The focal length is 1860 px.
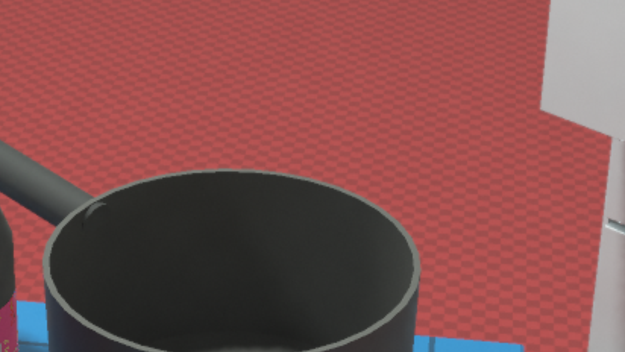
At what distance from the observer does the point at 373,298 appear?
2.950 ft

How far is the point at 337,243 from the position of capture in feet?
2.98

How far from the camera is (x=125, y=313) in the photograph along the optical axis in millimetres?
921

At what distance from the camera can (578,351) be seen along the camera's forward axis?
2.34 metres

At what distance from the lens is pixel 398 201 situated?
267.1cm

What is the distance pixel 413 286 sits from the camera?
2.692 ft

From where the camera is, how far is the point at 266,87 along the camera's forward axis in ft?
9.82

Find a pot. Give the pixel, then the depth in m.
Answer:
[222, 299], 0.942 m
